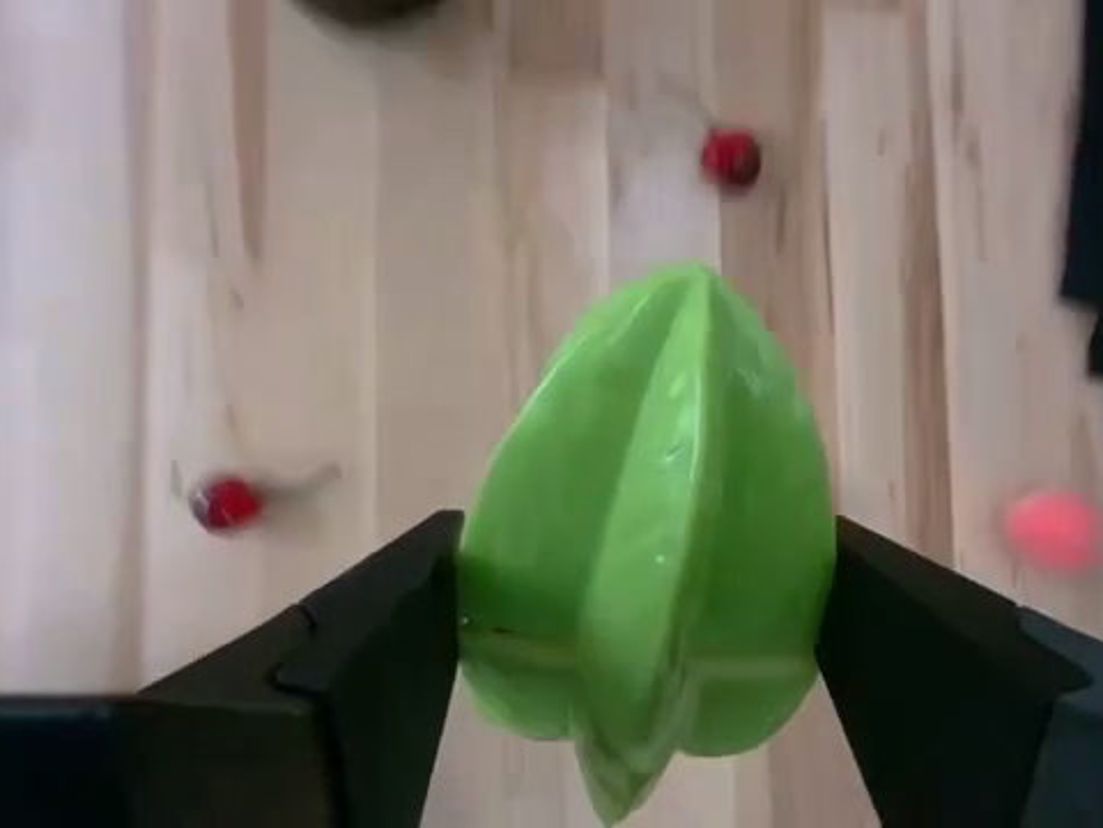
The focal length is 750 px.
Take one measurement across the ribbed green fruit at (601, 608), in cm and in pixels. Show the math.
Actual size ≈ 5.8 cm
Opposite edges: (496, 723), (798, 395)
Apparent size = sqrt((798 - 496)^2 + (723 - 395)^2) = 446 px
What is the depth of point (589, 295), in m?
0.294
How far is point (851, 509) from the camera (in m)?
0.291
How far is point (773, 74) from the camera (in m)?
0.302
